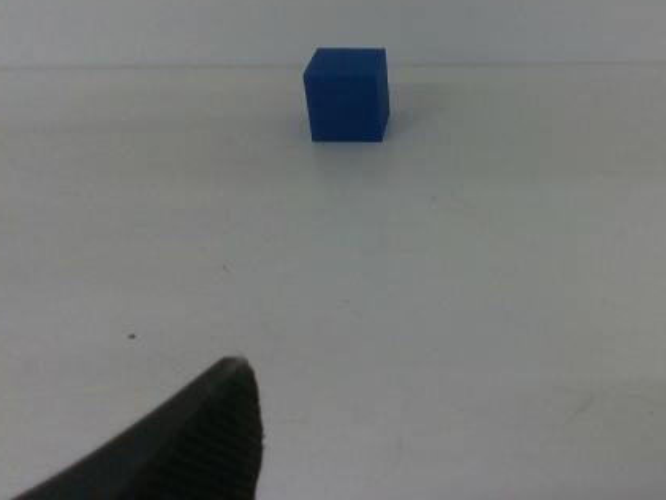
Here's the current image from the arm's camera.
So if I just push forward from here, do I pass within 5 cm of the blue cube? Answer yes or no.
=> No.
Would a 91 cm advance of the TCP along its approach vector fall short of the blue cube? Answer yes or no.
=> No.
